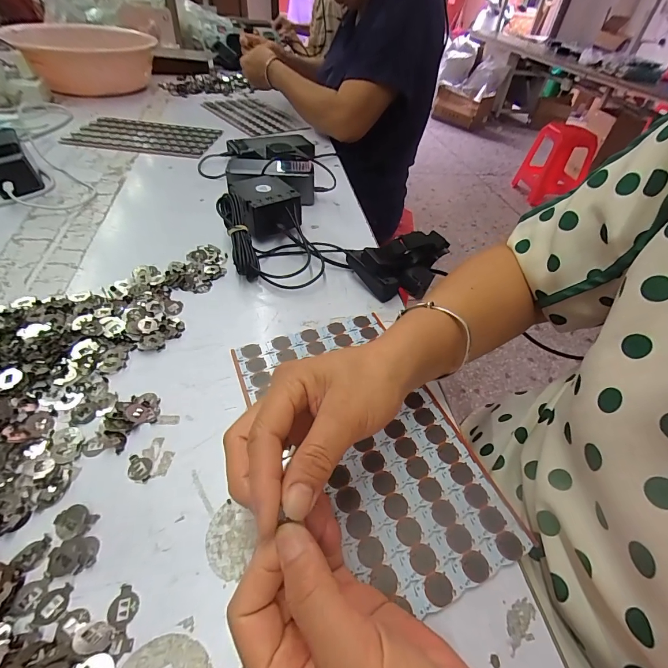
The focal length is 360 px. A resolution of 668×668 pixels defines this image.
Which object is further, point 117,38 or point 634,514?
point 117,38

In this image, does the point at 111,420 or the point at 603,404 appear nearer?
the point at 603,404

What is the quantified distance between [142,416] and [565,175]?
281.0cm

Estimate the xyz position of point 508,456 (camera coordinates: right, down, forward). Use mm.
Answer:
(158, 109, 312)

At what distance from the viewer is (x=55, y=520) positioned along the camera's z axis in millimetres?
247

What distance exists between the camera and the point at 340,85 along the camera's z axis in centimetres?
68.7

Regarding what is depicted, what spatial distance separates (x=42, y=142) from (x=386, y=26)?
640mm

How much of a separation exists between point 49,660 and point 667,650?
0.994 feet

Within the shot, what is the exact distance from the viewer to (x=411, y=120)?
747 millimetres

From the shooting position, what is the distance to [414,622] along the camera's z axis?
0.188 meters

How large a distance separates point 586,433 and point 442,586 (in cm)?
13.3

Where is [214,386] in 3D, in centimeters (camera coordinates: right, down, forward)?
(-10.6, 4.6, 32.8)

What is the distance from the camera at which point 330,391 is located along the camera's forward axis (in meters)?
0.211

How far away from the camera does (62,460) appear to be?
0.275 m

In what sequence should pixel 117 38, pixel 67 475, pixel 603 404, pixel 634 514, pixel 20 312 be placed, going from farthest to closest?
pixel 117 38
pixel 20 312
pixel 67 475
pixel 603 404
pixel 634 514

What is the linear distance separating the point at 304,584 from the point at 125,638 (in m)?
0.134

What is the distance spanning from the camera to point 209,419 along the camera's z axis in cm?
30.4

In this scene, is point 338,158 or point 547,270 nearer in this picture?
point 547,270

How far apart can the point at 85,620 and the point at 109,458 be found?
0.321 feet

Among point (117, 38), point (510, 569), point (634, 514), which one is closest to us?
point (634, 514)

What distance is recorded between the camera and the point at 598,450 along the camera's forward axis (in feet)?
0.664

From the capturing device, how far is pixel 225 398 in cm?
31.9

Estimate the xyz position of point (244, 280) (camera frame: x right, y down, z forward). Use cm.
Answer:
(-10.4, -6.5, 42.7)
